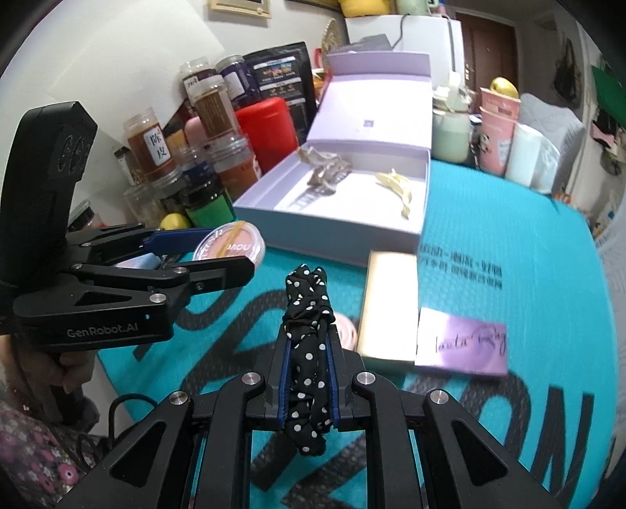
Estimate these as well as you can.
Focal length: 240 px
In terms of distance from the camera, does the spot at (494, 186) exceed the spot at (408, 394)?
Yes.
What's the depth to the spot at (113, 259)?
It's roughly 12.9 centimetres from the lens.
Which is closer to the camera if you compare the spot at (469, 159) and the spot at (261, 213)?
The spot at (261, 213) is closer to the camera.
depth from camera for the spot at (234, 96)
35.3 centimetres from the camera.
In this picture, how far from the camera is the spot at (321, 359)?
That's 9.8 centimetres.
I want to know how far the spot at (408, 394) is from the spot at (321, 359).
Best guess: 4.0 centimetres.
